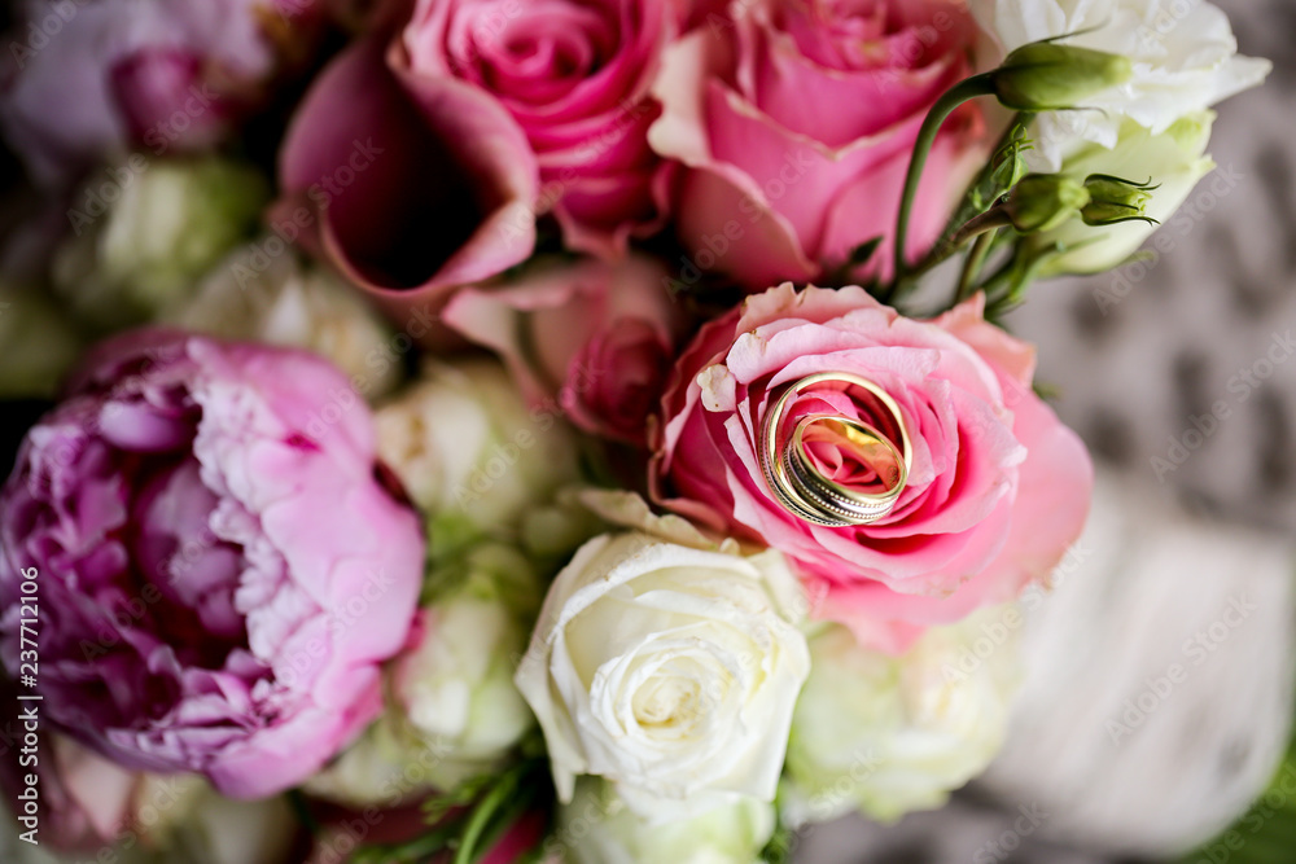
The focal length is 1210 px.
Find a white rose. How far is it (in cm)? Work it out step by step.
Position in the image: (668, 674)
Edges: (543, 609), (787, 736)
Apparent span = √((787 - 543)² + (736 - 609)²) = 275 px
Real span ≈ 4.0 cm
Distance = focal length · real span / apparent span = 1210 · 4.0 / 275 = 17.6 cm
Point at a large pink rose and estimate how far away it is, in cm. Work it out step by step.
Position in the image: (955, 476)
Edges: (675, 375), (1080, 530)
Apparent span = √((1080 - 675)² + (530 - 375)²) = 434 px
Real span ≈ 6.0 cm
Distance = focal length · real span / apparent span = 1210 · 6.0 / 434 = 16.7 cm
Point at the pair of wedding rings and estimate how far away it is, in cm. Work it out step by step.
Position in the image: (846, 441)
Edges: (760, 452), (913, 454)
Apparent span = √((913 - 760)² + (454 - 452)²) = 153 px
Real span ≈ 2.0 cm
Distance = focal length · real span / apparent span = 1210 · 2.0 / 153 = 15.8 cm
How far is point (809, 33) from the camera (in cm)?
19.6
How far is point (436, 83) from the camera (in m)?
0.195
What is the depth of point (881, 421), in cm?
16.4
